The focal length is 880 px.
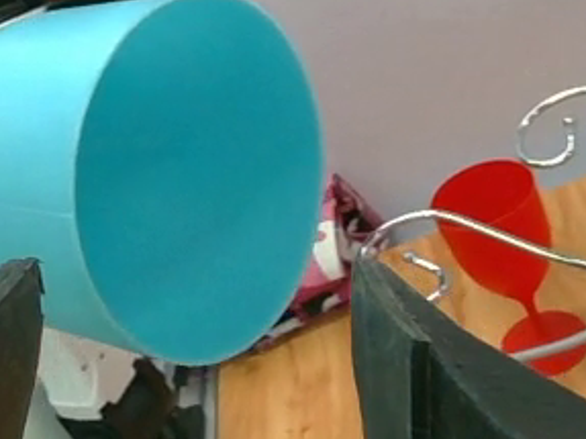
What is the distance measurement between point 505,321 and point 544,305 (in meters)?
0.037

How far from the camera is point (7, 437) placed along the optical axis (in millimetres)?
124

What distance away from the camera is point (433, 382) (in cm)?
9.4

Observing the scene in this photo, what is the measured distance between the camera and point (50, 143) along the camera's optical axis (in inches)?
6.38

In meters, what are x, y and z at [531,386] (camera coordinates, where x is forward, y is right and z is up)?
(0.093, 0.024, -0.017)

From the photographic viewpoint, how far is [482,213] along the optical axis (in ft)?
2.260

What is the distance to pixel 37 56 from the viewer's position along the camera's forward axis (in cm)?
17.8

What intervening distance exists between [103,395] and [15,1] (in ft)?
1.406

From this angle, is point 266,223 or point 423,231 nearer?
point 266,223

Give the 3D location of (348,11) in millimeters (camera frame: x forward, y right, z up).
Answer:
(875, 54, 209)

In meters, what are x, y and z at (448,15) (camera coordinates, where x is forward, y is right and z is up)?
(0.882, 0.154, 0.205)

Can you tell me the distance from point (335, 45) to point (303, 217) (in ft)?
2.293

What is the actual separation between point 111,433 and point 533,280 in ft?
1.160

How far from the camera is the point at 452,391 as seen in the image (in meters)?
0.090

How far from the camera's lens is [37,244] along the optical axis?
16.7 centimetres

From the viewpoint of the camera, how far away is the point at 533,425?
3.16 inches

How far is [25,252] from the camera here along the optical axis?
171mm

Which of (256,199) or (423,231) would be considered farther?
(423,231)

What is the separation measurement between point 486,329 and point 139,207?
0.641 m

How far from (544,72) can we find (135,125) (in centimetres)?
78.5
